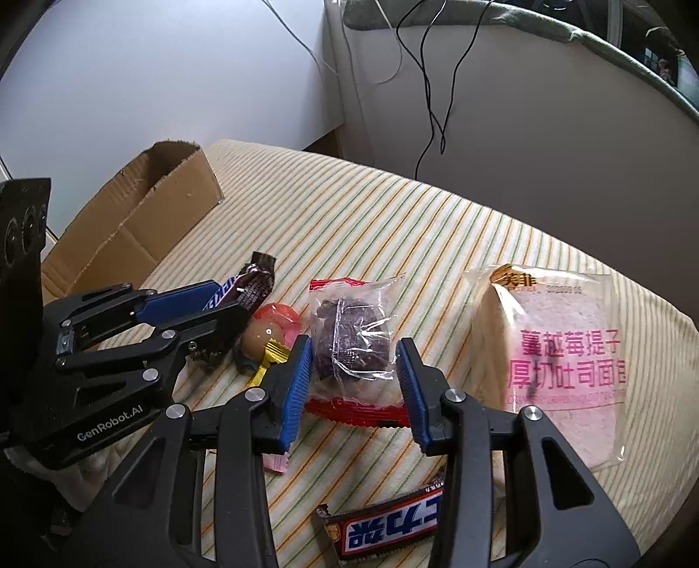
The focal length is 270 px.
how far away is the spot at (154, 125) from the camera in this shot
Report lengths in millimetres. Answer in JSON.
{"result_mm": 263}

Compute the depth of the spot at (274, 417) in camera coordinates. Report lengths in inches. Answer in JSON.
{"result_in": 2.8}

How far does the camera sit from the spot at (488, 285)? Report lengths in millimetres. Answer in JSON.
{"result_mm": 129}

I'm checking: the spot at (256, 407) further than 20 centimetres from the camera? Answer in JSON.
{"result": false}

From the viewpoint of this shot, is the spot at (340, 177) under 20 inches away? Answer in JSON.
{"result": true}

